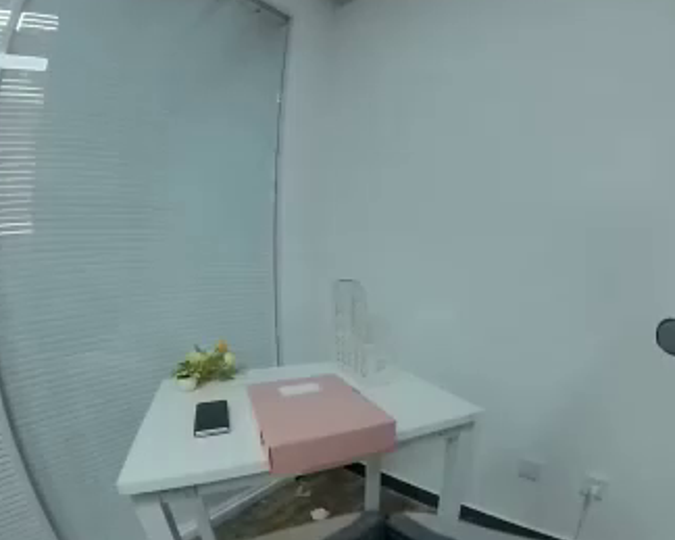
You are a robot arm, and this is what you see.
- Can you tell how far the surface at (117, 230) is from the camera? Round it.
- About 1.03 metres
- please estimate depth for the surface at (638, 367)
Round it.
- About 0.72 metres
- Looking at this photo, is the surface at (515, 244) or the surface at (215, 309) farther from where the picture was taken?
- The surface at (215, 309)
